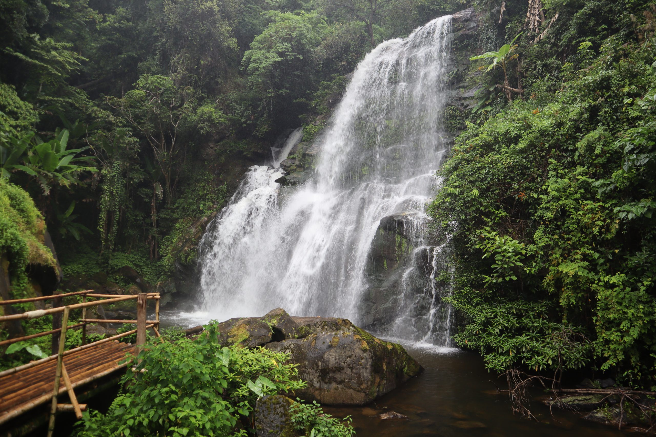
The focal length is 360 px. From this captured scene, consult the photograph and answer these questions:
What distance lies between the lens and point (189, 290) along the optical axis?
15.6m

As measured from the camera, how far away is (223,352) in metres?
3.58

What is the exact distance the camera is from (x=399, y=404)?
5812 mm

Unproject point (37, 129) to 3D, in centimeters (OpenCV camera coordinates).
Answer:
(-1228, -376, 1507)

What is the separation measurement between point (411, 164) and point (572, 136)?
812cm

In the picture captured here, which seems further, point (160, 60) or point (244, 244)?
point (160, 60)

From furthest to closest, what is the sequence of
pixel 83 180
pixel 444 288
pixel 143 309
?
pixel 83 180
pixel 444 288
pixel 143 309

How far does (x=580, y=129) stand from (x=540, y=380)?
15.3ft

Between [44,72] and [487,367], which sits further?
[44,72]

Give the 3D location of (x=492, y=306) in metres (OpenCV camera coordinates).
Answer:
(3.14, 1.69, 6.81)

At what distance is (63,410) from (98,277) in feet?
48.8

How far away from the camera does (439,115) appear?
15.2 m

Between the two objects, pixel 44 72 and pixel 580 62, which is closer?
pixel 580 62

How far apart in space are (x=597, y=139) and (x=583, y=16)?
6.71 meters

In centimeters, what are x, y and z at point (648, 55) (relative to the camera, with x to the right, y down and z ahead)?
(592, -300, 658)

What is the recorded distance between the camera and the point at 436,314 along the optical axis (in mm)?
9031

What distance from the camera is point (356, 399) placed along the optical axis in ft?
18.9

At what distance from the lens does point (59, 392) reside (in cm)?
311

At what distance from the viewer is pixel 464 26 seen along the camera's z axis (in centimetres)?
1683

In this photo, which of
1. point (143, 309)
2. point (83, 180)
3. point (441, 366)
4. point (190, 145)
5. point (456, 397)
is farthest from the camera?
point (190, 145)

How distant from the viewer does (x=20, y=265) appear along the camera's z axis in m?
6.23

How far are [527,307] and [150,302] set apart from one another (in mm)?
14334

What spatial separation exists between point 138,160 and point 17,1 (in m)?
7.51
